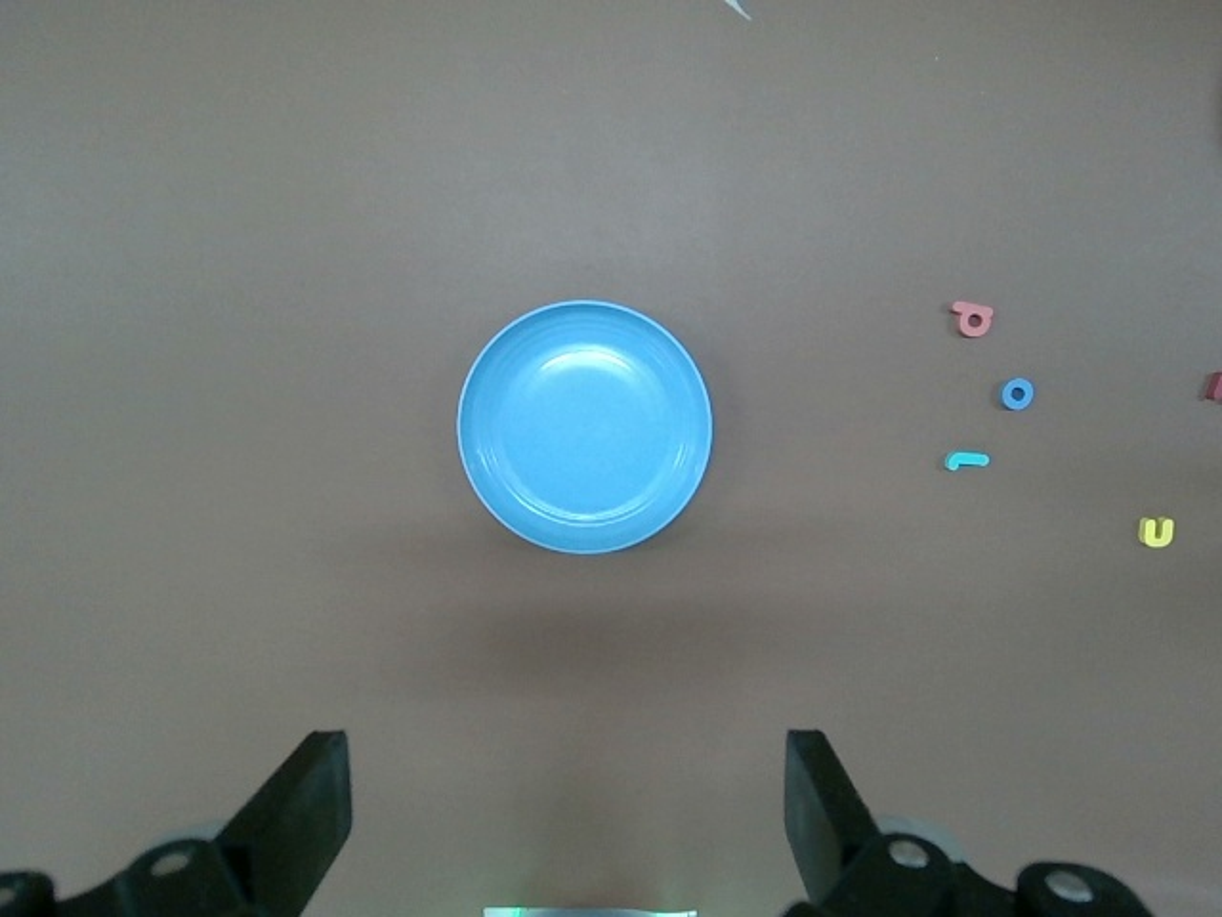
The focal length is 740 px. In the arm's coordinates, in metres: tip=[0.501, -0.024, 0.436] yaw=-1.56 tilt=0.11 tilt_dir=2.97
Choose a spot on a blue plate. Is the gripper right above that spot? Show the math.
Blue plate: at (583, 405)
Spot straight below the gripper: (614, 440)
Error right in the picture ≈ -0.025 m
Error up in the picture ≈ 0.027 m
Picture right, in the arm's axes = (cos(yaw), sin(yaw)) = (cos(-1.56), sin(-1.56)) = (0.011, -1.000)
Picture up, in the arm's axes = (-sin(yaw), cos(yaw)) = (1.000, 0.011)
Move = error right × picture right + error up × picture up = -0.025 × (0.011, -1.000) + 0.027 × (1.000, 0.011) = (0.027, 0.025) m
New position = tip + move = (0.501, -0.024) + (0.027, 0.025) = (0.528, 0.001) m
Distance to move = √(0.027² + 0.025²) = 0.037 m
Lined up (within 0.02 m)? 0.037 ≥ 0.02, so no
